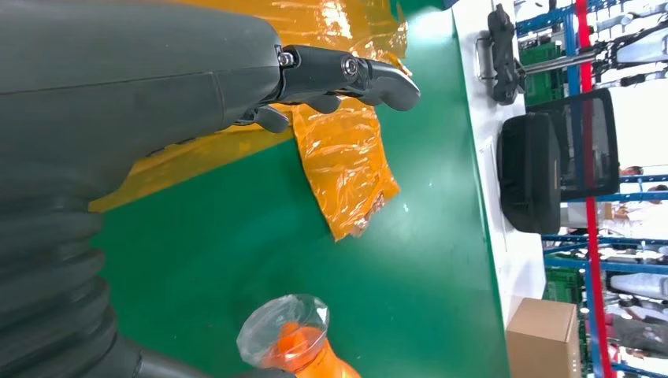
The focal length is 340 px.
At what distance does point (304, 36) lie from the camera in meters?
0.282

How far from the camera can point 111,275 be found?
0.170 metres
